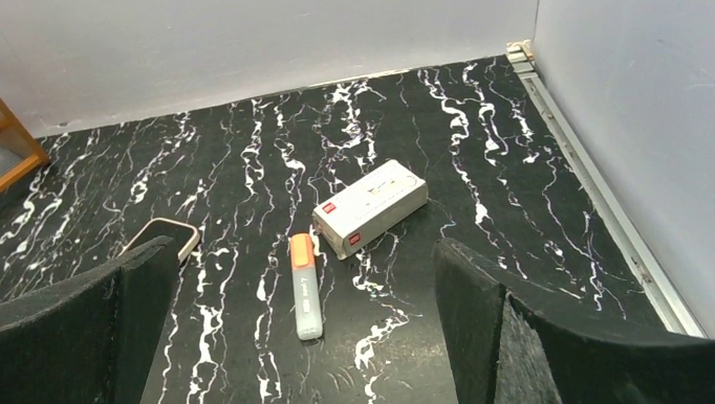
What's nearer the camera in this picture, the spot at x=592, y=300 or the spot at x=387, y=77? spot at x=592, y=300
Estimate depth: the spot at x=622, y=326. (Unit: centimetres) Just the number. 7.7
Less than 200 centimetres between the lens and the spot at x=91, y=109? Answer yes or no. Yes
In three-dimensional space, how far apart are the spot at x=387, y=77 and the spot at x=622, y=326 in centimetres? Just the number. 64.8
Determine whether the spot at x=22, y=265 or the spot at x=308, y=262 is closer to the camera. spot at x=308, y=262
